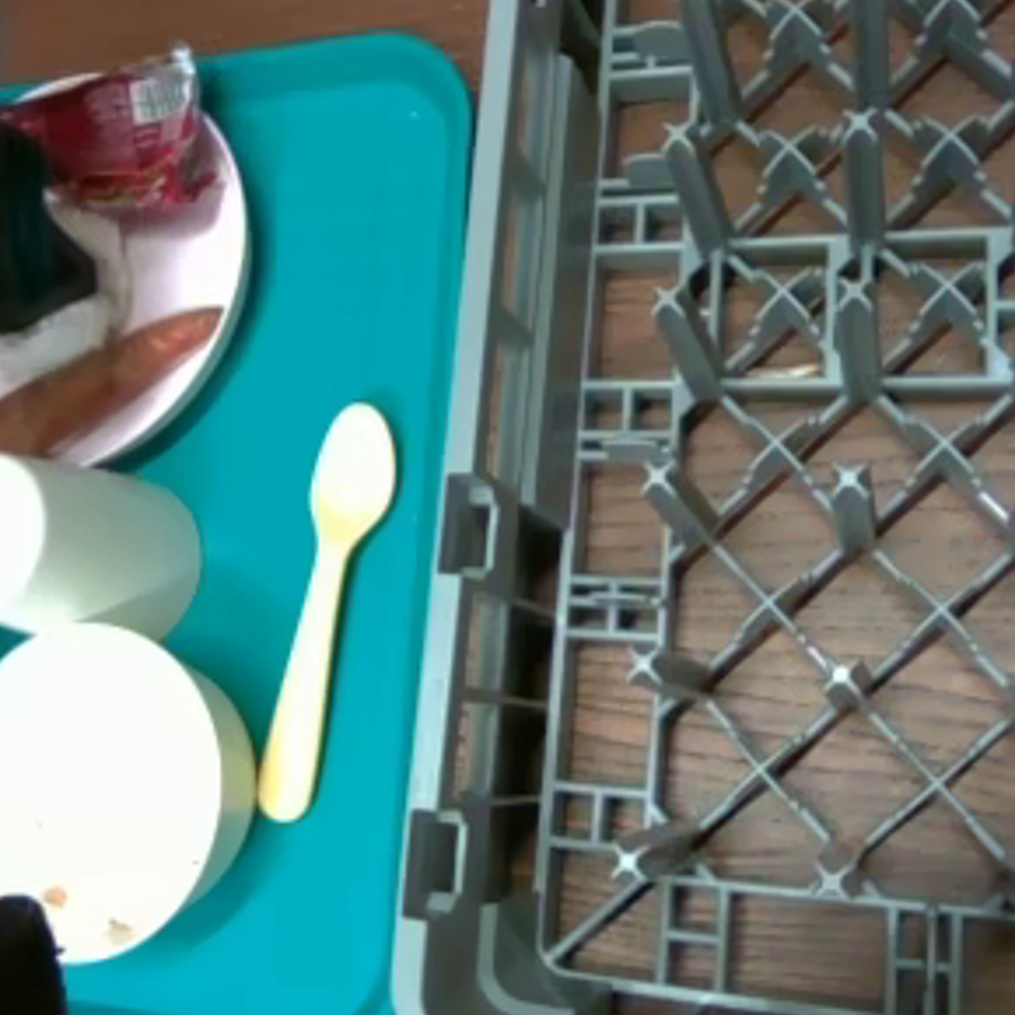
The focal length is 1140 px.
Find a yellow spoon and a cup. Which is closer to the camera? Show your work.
Yellow spoon: at (351, 495), depth ≈ 43.8 cm
Cup: at (54, 547), depth ≈ 39.0 cm
Compare the depths: 39.0 < 43.8
Closer to the camera: cup
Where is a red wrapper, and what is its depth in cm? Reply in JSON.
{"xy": [110, 120], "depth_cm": 47.4}
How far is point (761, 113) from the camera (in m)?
0.425
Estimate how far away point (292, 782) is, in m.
0.425
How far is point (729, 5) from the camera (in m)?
0.426
